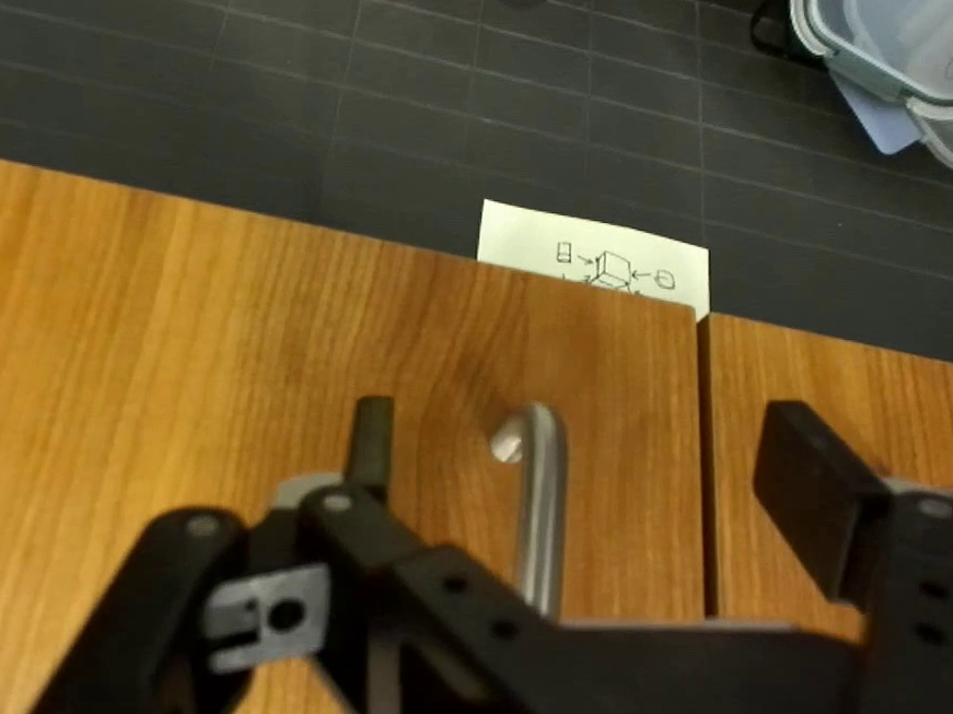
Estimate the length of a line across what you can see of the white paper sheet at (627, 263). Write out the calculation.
Physical span ≈ 18.4 cm
Opposite edges: (481, 223), (708, 286)
Span in the image = sqrt((708 - 481)^2 + (286 - 223)^2) = 236 px
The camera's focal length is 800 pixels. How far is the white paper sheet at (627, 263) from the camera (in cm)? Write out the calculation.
Depth = focal length * physical span / span in the image = 800 * 18.4 / 236 = 62.4 cm
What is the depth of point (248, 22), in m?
0.624
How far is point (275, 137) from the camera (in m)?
0.595
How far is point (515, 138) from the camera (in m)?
0.638
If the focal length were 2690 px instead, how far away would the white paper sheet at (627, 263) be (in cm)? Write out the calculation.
Depth = focal length * physical span / span in the image = 2690 * 18.4 / 236 = 209.7 cm
